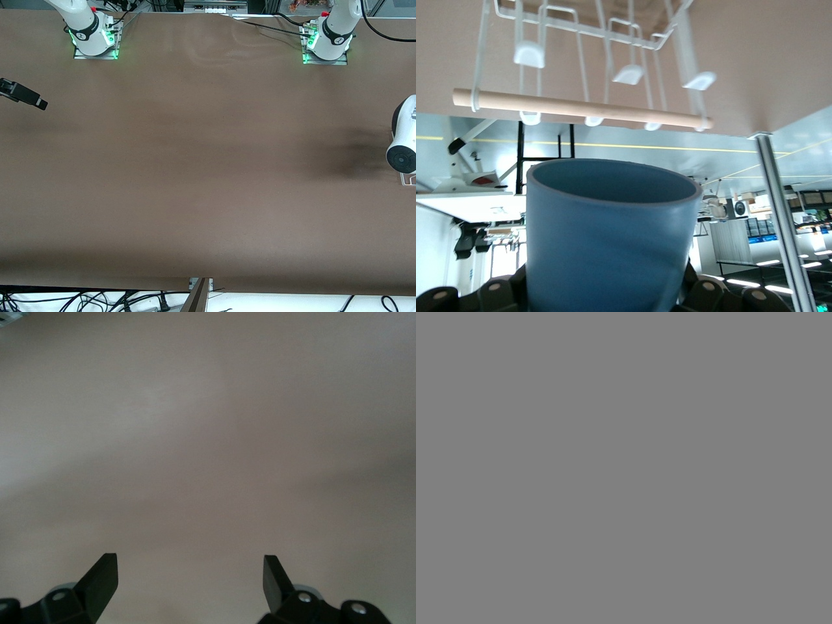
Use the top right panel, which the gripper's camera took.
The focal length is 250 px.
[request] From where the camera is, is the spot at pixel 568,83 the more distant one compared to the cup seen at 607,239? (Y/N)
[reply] Y
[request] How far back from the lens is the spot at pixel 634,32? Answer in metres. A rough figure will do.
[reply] 0.36 m or so.
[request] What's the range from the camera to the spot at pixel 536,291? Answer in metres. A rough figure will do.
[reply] Looks like 0.09 m.
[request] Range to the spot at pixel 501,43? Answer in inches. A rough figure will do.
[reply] Somewhere near 14 in.
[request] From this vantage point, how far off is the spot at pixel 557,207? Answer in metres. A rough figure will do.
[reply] Somewhere near 0.08 m.
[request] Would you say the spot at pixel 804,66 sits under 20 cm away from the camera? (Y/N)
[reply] N
